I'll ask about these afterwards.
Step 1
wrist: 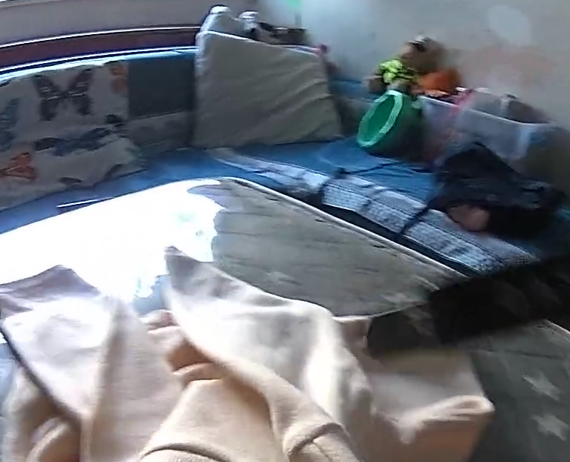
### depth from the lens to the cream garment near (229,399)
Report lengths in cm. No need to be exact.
21 centimeters

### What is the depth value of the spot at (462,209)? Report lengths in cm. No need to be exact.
146 centimeters

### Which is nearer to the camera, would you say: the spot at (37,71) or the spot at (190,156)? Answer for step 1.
the spot at (37,71)

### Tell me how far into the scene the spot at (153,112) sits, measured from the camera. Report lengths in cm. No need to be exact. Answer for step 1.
199 centimeters

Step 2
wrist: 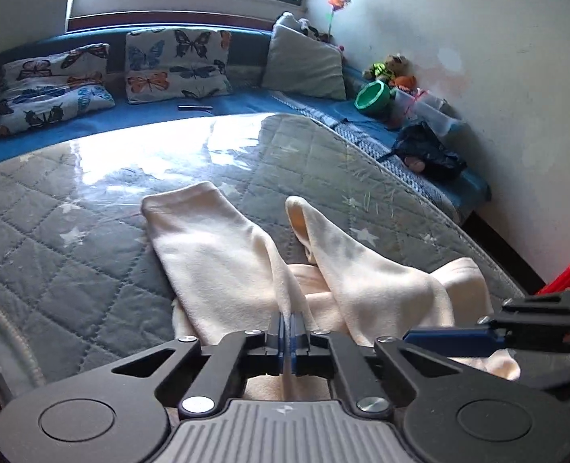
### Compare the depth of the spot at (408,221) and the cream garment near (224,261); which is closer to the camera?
the cream garment near (224,261)

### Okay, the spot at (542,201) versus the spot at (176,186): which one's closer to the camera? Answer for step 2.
the spot at (176,186)

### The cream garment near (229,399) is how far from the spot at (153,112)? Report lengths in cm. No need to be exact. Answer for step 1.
190 centimeters

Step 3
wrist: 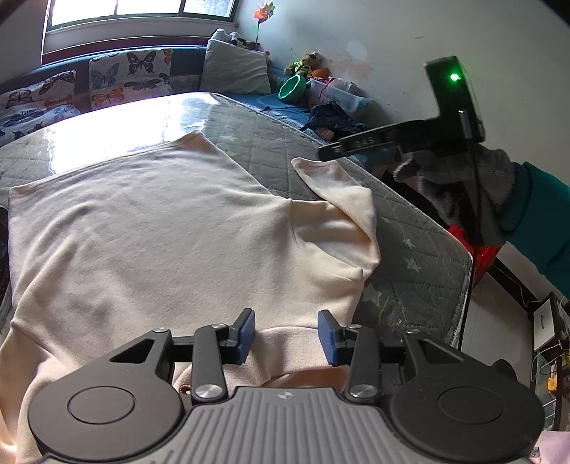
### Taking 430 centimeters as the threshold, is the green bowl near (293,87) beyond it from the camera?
no

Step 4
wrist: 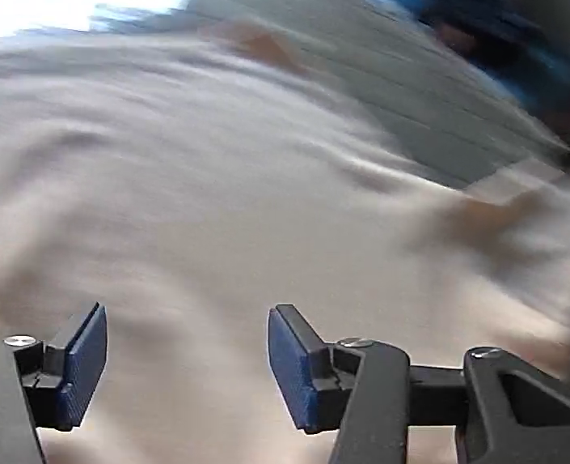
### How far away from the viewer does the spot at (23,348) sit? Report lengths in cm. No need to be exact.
10 centimeters

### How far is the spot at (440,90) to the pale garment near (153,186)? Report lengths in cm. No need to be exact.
26 centimeters

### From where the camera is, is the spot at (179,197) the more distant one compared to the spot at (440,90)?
no

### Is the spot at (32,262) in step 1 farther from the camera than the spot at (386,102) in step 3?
no

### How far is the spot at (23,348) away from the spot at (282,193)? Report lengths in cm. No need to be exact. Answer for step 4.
20 centimeters

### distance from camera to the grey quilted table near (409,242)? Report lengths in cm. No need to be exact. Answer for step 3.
31 centimeters

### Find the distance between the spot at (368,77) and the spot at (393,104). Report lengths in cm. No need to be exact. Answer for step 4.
3 centimeters

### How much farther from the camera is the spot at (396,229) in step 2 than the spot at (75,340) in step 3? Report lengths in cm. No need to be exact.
20 centimeters

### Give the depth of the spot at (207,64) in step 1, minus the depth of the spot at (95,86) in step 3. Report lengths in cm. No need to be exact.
100 centimeters

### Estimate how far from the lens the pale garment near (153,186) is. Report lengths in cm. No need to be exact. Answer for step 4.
26 centimeters

